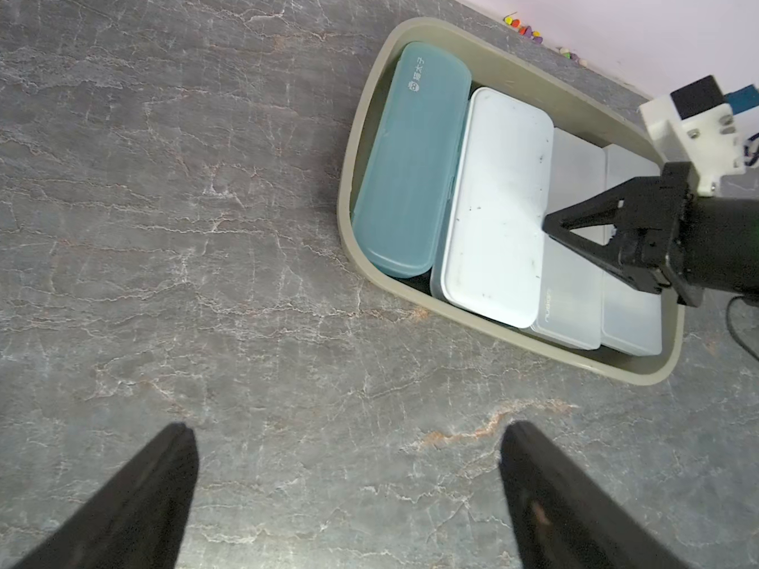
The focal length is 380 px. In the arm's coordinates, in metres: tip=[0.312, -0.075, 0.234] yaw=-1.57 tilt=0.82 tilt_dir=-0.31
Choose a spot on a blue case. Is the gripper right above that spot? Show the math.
Blue case: at (399, 208)
Spot straight below the gripper: (254, 384)
Error right in the image: about 0.106 m
Error up in the image: about 0.129 m
Image right, in the arm's axes = (cos(yaw), sin(yaw)) = (cos(-1.57), sin(-1.57)) = (0.001, -1.000)
Image up, in the arm's axes = (-sin(yaw), cos(yaw)) = (1.000, 0.001)
Move = error right * image right + error up * image up = 0.106 * (0.001, -1.000) + 0.129 * (1.000, 0.001) = (0.129, -0.106) m
Goal = tip + move = (0.312, -0.075) + (0.129, -0.106) = (0.441, -0.181) m
Length of the move = sqrt(0.129^2 + (-0.106)^2) = 0.167 m
Lined up (within 0.02 m)? 0.167 >= 0.02, so no
